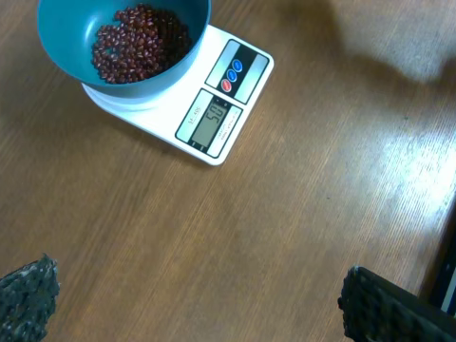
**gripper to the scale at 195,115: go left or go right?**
Left

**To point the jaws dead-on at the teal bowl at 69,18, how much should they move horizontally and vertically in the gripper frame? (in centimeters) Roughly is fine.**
Left 15 cm; up 8 cm

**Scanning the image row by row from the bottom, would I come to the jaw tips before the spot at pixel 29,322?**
No

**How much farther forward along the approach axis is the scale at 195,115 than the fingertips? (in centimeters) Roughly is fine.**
28 cm

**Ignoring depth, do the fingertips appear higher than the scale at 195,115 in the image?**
No

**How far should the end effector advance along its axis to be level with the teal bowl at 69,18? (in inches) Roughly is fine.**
12 in

